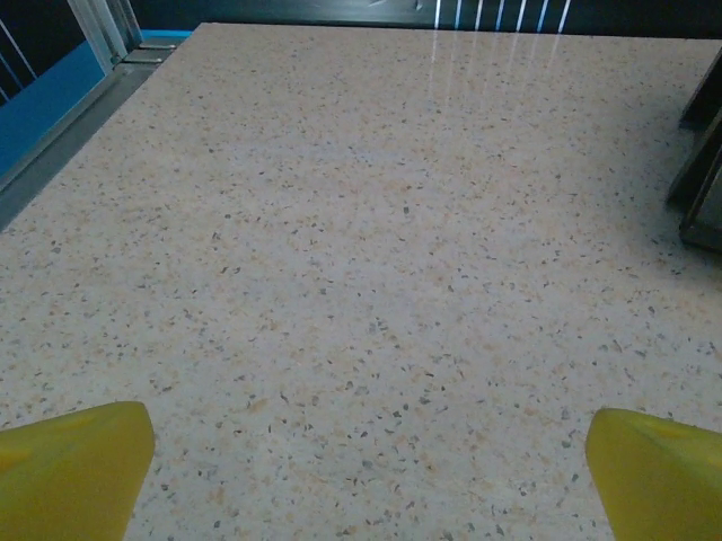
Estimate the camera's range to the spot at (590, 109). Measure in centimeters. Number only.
30.3
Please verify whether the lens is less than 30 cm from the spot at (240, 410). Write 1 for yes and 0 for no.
1
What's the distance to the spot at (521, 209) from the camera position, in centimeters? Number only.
24.1
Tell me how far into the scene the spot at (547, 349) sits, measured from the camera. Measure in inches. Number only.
7.3
